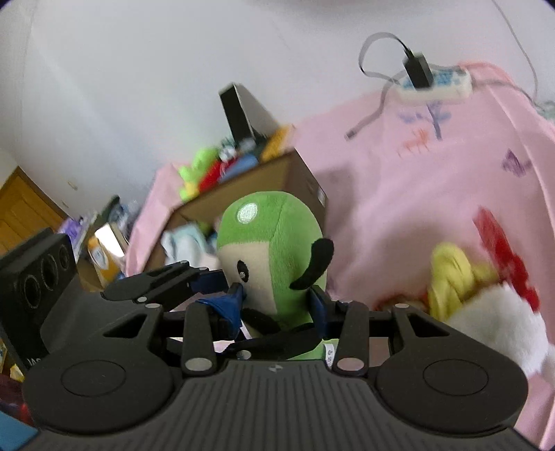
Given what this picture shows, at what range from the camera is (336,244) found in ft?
1.141

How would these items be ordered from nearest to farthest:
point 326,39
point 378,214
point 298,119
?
1. point 378,214
2. point 326,39
3. point 298,119

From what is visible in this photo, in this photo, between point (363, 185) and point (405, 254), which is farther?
point (363, 185)

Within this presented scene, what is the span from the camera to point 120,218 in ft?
3.194

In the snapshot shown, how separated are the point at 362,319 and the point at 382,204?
0.949ft

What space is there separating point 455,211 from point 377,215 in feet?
0.355

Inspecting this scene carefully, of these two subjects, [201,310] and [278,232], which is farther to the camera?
[278,232]

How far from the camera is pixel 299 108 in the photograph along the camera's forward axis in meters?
0.643

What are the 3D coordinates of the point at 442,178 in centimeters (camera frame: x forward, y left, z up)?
(29.6, -22.4, 6.4)

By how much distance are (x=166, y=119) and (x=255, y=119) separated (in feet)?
1.062

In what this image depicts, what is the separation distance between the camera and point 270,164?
39.7 centimetres

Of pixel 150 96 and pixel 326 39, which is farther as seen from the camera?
pixel 150 96

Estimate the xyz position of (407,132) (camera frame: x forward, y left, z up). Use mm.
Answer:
(395, -230, 166)

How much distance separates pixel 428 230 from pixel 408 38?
44.9cm

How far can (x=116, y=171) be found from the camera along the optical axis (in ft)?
3.554

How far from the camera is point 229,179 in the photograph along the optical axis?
43.5 centimetres

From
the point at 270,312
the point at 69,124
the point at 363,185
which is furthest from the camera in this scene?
the point at 69,124

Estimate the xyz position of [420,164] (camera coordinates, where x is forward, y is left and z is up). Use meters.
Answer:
(0.336, -0.212, 0.092)

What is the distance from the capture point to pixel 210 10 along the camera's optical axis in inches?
17.69

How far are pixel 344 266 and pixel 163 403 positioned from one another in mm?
296

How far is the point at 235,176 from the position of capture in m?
0.428

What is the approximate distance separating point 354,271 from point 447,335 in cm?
23.6

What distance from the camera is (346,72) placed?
20.61 inches
